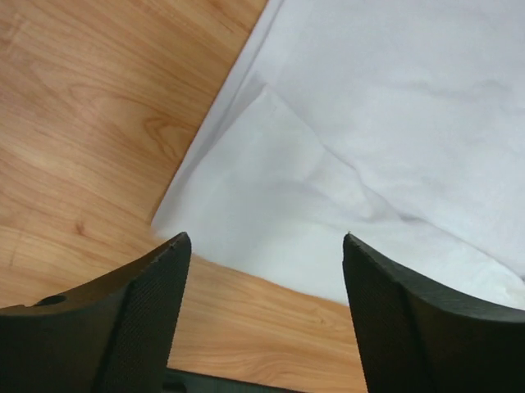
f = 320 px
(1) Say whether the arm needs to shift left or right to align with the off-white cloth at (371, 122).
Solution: Right.
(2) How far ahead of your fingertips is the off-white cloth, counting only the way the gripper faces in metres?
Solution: 0.130 metres.
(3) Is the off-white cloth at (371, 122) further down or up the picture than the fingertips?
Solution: Up.
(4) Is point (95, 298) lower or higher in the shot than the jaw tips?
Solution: Lower.
